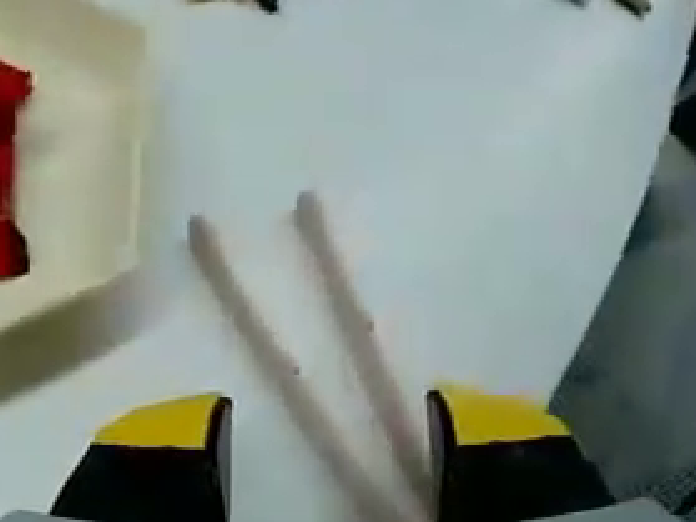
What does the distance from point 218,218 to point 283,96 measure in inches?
3.38

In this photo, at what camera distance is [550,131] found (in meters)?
0.34

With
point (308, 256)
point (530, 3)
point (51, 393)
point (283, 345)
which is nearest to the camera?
point (51, 393)

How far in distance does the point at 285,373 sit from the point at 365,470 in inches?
1.71

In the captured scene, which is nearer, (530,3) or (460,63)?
(460,63)

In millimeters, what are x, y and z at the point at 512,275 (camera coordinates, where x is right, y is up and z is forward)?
(78, -9, 246)

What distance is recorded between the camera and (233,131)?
0.752ft

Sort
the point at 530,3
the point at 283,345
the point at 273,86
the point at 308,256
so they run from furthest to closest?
the point at 530,3 → the point at 273,86 → the point at 308,256 → the point at 283,345

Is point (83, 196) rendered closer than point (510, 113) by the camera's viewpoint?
Yes

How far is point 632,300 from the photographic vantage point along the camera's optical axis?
298 mm

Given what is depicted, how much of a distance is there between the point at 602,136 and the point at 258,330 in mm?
314

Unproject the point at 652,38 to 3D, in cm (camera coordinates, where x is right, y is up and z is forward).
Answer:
(43.9, 28.7, 61.0)

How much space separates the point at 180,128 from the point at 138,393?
0.12m

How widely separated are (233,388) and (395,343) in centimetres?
6.5

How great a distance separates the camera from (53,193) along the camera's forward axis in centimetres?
17.1

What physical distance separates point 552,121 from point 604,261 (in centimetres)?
11.9

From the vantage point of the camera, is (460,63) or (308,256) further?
(460,63)

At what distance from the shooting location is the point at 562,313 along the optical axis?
0.25 m

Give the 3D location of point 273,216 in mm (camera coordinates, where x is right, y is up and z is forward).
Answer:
(-30, 18, 213)

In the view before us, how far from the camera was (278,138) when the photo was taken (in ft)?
0.78

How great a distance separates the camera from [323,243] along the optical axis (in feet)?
0.69

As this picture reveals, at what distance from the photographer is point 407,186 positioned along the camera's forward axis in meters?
0.25

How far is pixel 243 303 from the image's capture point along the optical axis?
0.18 metres
